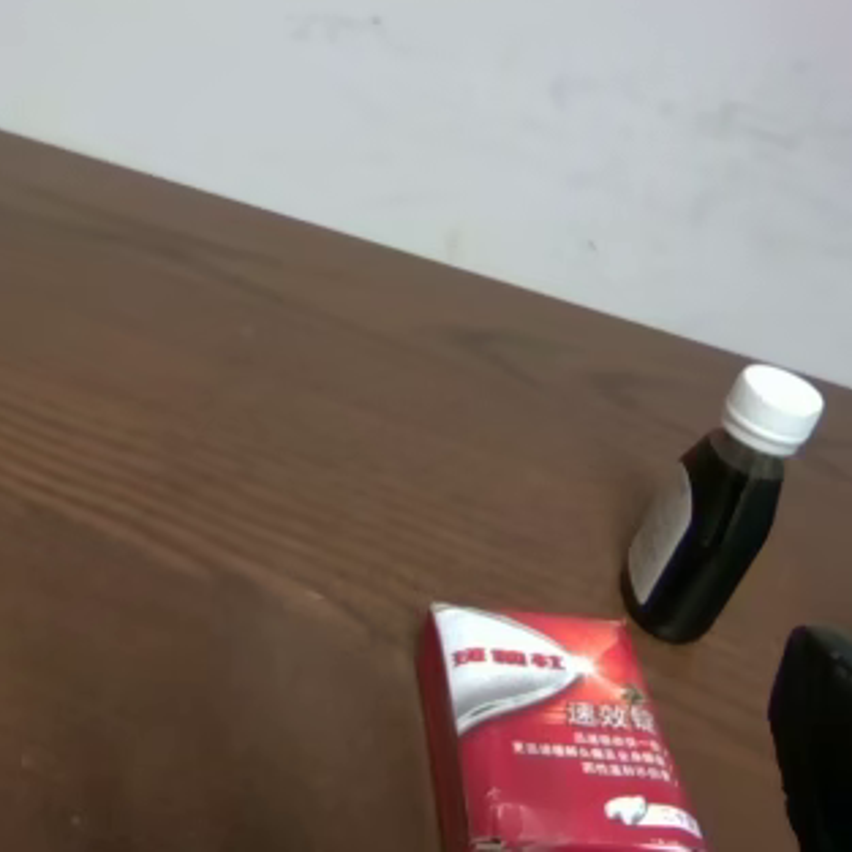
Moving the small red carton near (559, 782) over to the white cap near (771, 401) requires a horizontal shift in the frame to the right.
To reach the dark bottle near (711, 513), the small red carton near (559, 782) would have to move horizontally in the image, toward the right.
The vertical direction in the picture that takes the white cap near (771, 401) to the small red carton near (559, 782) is down.
